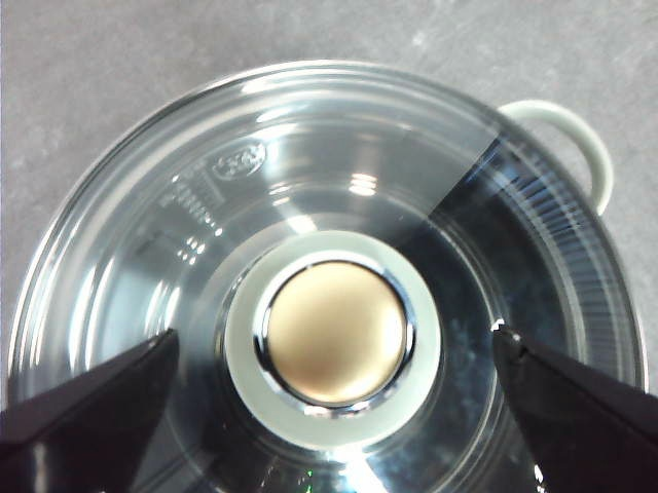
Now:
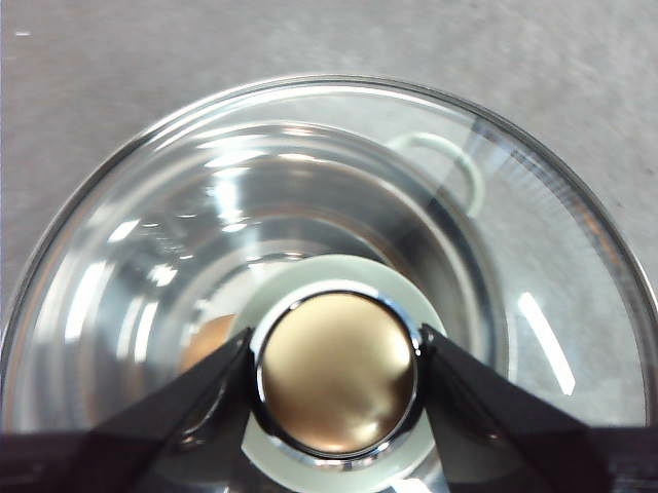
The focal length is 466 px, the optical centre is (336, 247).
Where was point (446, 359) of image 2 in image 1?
on the gripper
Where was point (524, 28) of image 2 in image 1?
out of view
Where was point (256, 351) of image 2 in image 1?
moved
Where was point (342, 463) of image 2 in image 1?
moved
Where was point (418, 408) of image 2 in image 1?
on the gripper
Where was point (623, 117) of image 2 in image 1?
out of view
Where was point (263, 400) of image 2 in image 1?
moved
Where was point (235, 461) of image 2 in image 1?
on the gripper
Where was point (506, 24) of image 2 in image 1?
out of view
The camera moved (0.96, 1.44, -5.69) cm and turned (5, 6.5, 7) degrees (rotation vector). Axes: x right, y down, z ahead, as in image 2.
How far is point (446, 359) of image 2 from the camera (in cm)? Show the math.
Same point in image 1: it moves with the camera, so can't triangulate
Depth by eye ≈ 10.6 cm
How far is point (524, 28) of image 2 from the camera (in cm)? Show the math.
Same point in image 1: out of view, so can't triangulate
Depth by eye ≈ 49.7 cm
